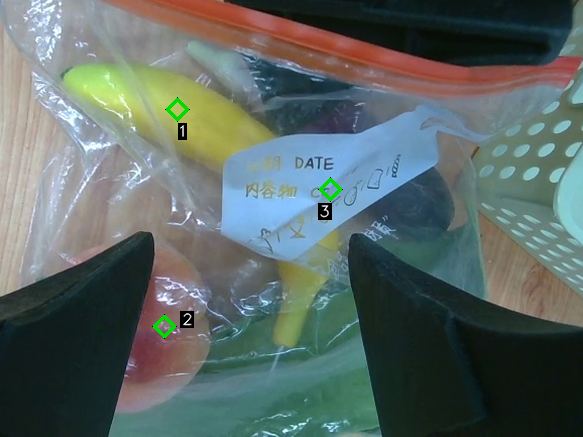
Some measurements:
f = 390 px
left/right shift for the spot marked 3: right 3.0 centimeters
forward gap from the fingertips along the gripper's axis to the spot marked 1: 6.2 centimeters
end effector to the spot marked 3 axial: 1.3 centimeters
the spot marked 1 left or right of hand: left
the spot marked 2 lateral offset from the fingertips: left 3.5 centimeters
